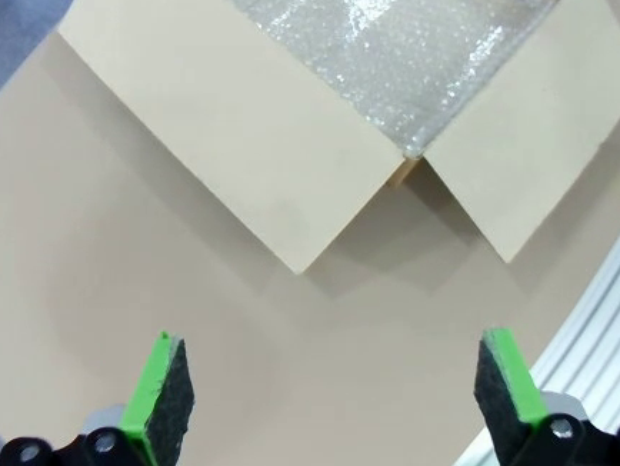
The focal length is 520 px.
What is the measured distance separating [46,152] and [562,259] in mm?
517

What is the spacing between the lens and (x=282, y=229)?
40.4cm

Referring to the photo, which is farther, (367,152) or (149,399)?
(367,152)

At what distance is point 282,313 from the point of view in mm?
453

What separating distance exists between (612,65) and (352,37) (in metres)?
0.25

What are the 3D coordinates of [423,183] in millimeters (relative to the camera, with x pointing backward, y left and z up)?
(-462, -103, 44)

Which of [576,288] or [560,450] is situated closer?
[560,450]

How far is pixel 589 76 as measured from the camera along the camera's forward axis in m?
0.39

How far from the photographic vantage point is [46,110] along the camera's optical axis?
481 mm

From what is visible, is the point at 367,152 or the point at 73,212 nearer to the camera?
the point at 367,152

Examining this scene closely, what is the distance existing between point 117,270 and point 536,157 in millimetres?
379

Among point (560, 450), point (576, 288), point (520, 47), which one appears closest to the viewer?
point (560, 450)

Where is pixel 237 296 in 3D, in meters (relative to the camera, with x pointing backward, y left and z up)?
(-0.455, 0.064, -0.057)

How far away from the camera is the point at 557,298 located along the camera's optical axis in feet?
1.47

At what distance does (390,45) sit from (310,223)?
0.667ft

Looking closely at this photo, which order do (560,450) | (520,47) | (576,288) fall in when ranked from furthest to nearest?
(576,288) > (520,47) > (560,450)

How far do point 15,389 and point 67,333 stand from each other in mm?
90

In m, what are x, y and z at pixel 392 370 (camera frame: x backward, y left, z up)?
(-0.445, -0.072, -0.122)

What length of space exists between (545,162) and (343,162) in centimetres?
16.6

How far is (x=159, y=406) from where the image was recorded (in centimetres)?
11.3

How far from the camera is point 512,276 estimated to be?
45.0cm

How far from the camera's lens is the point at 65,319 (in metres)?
0.46

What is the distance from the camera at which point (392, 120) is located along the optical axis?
0.46 m
